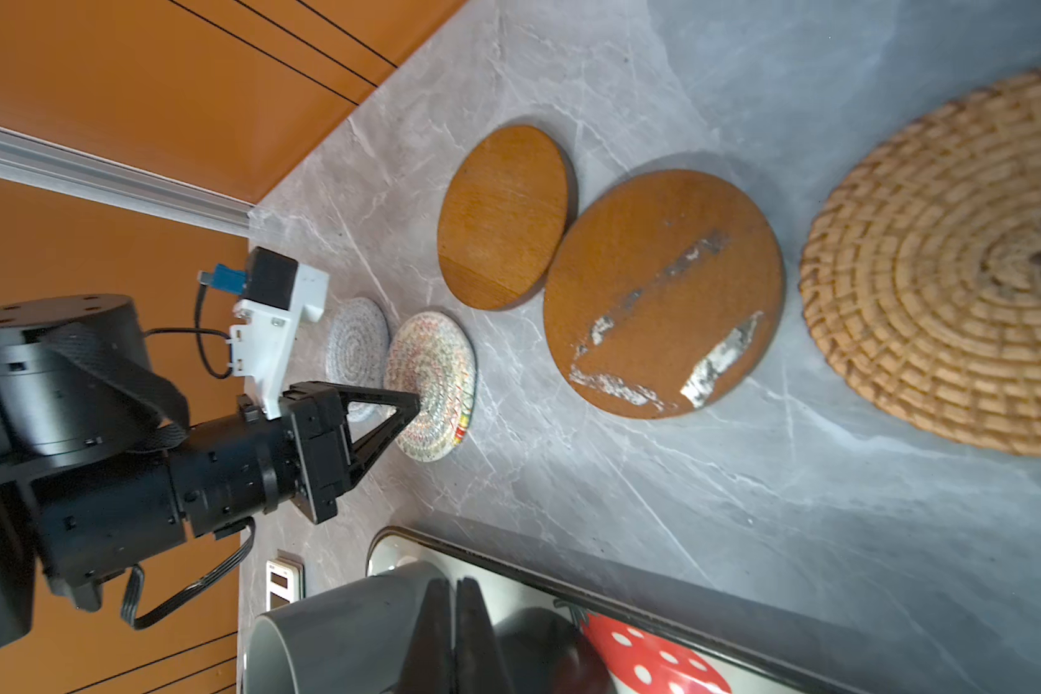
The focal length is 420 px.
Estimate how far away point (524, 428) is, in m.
0.257
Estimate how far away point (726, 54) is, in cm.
18.8
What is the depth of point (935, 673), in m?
0.135
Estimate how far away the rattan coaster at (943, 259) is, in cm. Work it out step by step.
Physical size ≈ 9.9 cm
Edge pixels: (935, 111), (935, 433)
Size in the image = 433 - 111 = 322 px
Distance = focal length * physical size / size in the image = 420 * 9.9 / 322 = 12.9 cm
